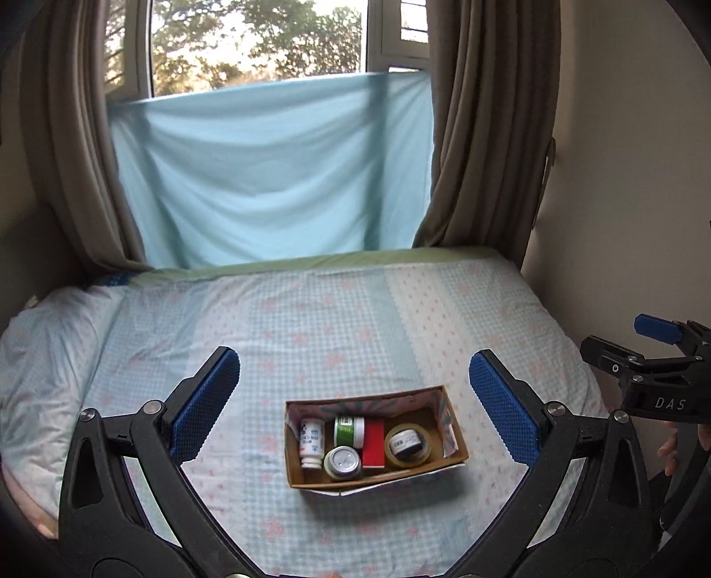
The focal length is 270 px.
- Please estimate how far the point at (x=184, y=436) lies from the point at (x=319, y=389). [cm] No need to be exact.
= 56
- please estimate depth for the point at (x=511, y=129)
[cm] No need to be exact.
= 74
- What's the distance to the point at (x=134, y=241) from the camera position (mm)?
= 891
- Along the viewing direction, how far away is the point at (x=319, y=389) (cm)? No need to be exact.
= 58
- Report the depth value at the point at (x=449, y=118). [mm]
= 732
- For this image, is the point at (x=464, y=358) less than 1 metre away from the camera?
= yes
